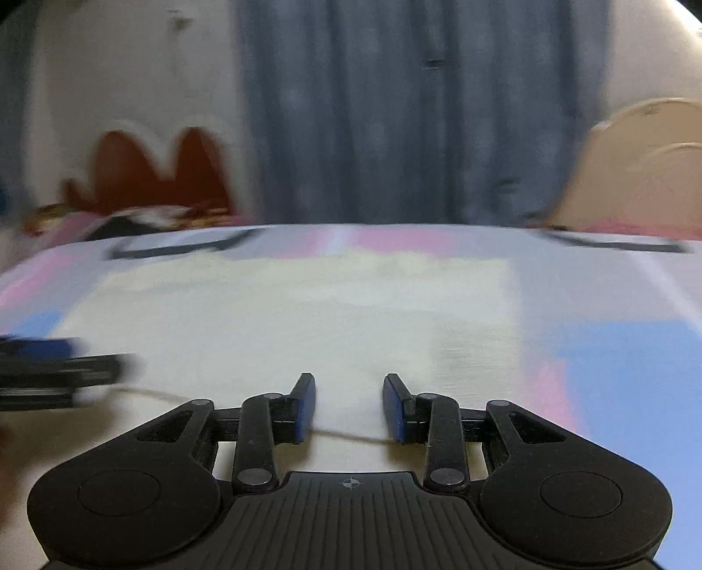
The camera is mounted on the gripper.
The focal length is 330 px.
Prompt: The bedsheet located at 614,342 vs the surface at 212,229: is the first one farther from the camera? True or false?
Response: False

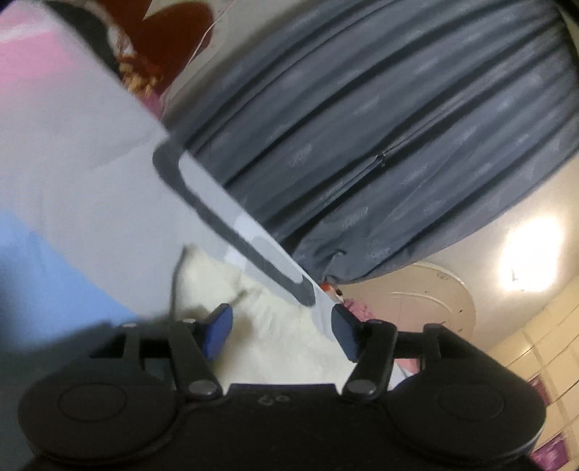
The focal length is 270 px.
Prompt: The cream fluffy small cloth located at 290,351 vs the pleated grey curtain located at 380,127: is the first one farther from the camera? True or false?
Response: False

